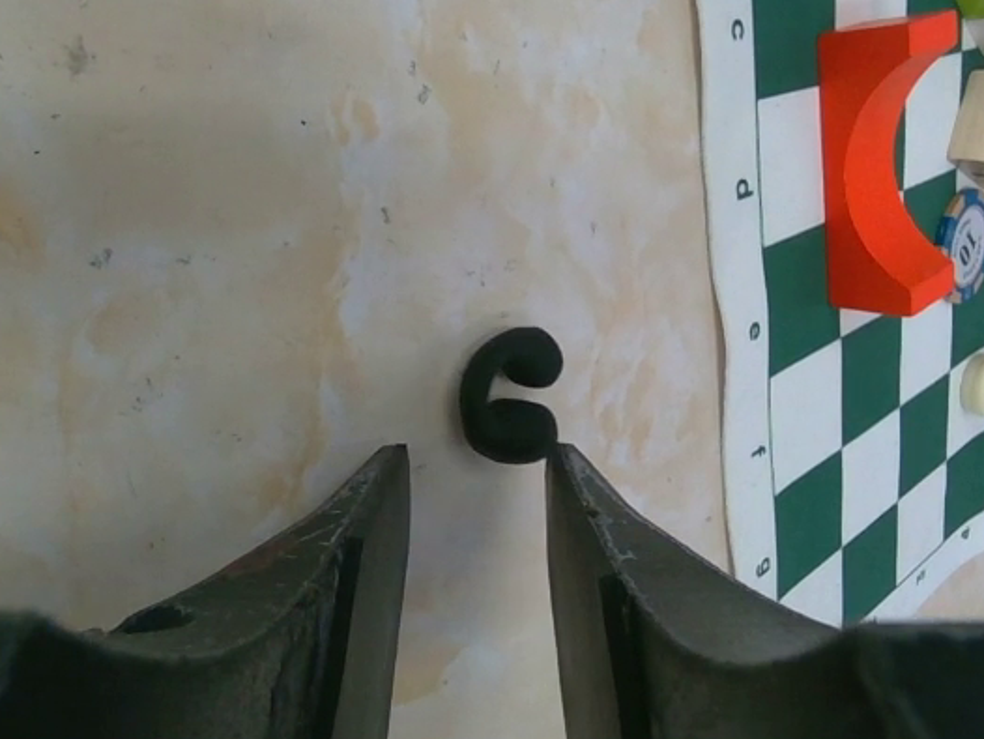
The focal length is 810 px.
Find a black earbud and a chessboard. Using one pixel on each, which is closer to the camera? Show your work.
Black earbud: at (509, 427), depth ≈ 16.1 cm
Chessboard: at (878, 479), depth ≈ 27.5 cm
Depths: 16.1 < 27.5
Closer: black earbud
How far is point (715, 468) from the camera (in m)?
0.217
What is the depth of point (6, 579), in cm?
11.5
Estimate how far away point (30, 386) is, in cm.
11.2
